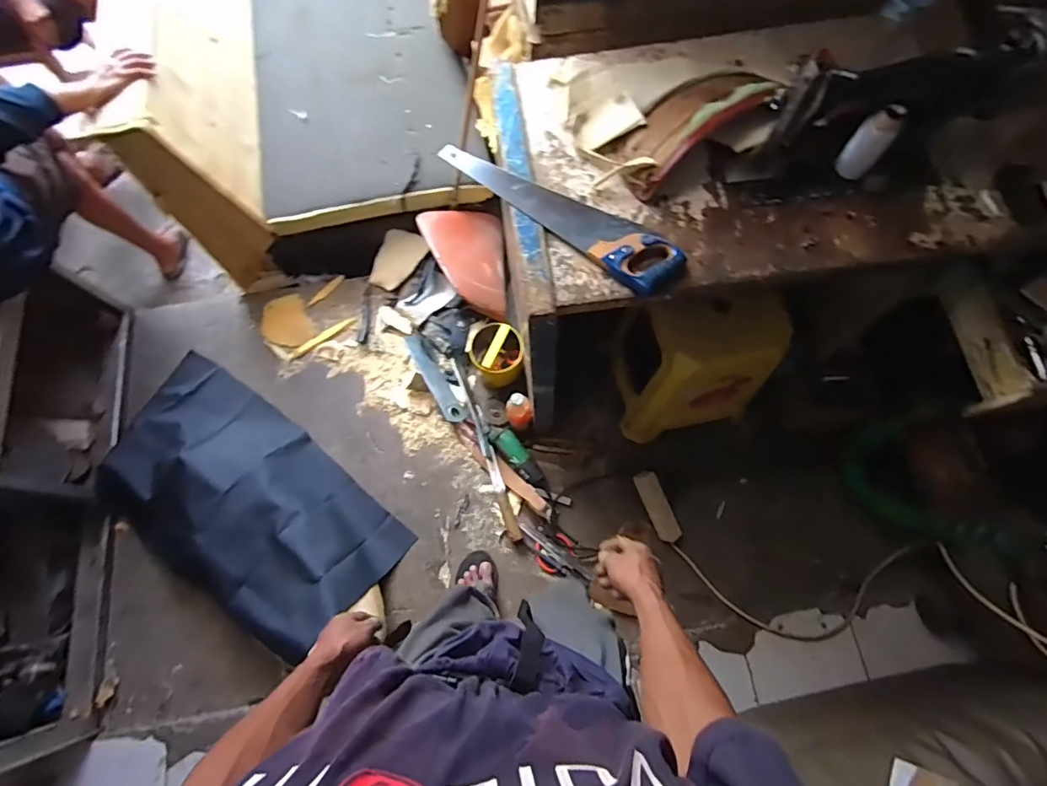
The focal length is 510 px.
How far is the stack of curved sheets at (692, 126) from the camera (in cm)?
91.8
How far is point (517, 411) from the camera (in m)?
1.362
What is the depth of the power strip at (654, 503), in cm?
138.3
